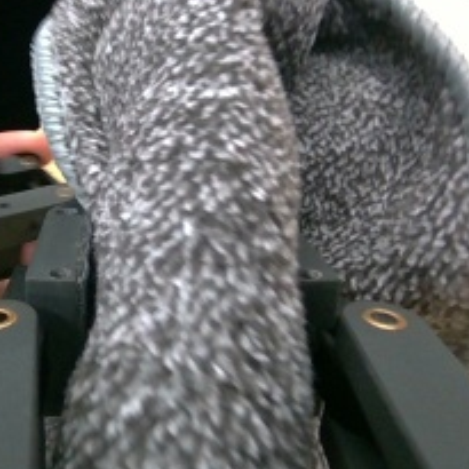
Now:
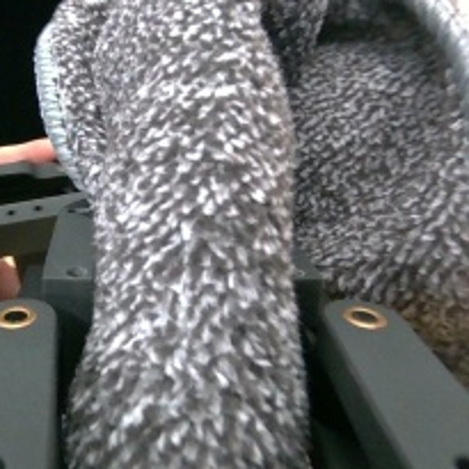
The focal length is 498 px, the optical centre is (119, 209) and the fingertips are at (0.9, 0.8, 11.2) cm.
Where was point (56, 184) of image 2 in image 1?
[20, 179]
